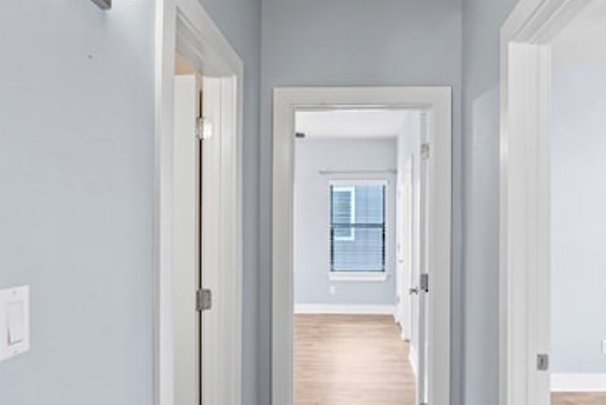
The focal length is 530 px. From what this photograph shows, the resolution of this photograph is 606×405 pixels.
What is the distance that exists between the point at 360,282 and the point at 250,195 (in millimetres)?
5816

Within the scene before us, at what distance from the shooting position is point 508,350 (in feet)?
5.79

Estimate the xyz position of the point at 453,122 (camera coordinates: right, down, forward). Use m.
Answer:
(0.81, -0.42, 2.75)

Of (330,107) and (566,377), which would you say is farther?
(566,377)

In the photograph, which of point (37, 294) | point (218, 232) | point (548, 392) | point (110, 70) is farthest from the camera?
point (218, 232)

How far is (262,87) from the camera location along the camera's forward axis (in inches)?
113

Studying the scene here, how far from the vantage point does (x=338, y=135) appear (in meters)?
7.94

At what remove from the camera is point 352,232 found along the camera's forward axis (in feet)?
27.3

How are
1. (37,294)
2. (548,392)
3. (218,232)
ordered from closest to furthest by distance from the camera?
1. (37,294)
2. (548,392)
3. (218,232)

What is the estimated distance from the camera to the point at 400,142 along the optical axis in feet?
24.6

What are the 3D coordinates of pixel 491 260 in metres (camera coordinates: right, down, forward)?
(0.77, 0.24, 2.06)

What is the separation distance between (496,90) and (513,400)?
117cm

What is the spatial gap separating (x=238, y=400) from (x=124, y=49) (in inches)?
63.4

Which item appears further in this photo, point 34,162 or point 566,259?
point 566,259

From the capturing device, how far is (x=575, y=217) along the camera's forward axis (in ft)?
13.9

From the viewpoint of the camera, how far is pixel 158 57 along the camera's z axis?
1.44 metres

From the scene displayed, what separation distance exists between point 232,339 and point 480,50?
5.53 ft

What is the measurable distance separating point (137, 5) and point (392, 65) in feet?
5.76

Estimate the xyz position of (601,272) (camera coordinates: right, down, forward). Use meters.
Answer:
(2.53, 0.59, 4.21)

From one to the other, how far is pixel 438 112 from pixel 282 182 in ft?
2.98

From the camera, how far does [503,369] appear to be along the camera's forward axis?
180 cm

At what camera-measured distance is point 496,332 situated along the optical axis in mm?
1972

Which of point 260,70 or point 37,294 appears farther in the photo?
point 260,70
